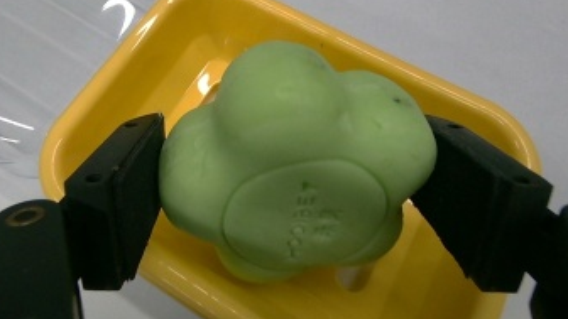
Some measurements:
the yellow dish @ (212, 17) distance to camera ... 133 mm
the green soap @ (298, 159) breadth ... 48 mm
